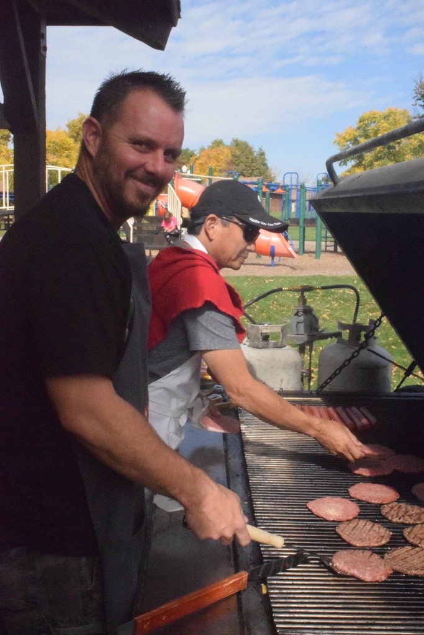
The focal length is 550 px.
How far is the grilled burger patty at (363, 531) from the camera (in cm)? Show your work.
Edge pixels: (335, 529), (391, 535)
Actual size ≈ 22.1 cm
Size in pixels = √((391 − 335)² + (535 − 529)²) = 56 px
Depth = focal length × actual size ÷ size in pixels = 550 × 22.1 ÷ 56 = 217.1 cm
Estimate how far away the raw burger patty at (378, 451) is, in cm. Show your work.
Edge pixels: (366, 449), (395, 453)
Actual size ≈ 15.5 cm
Size in pixels = √((395 − 366)² + (453 − 449)²) = 29 px
Depth = focal length × actual size ÷ size in pixels = 550 × 15.5 ÷ 29 = 294.0 cm
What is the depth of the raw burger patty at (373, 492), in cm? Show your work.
Edge pixels: (348, 490), (399, 497)
Actual size ≈ 23.5 cm
Size in pixels = √((399 − 348)² + (497 − 490)²) = 51 px
Depth = focal length × actual size ÷ size in pixels = 550 × 23.5 ÷ 51 = 253.4 cm
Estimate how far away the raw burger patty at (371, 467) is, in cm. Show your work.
Edge pixels: (350, 469), (393, 467)
Actual size ≈ 21.3 cm
Size in pixels = √((393 − 350)² + (469 − 467)²) = 43 px
Depth = focal length × actual size ÷ size in pixels = 550 × 21.3 ÷ 43 = 272.4 cm
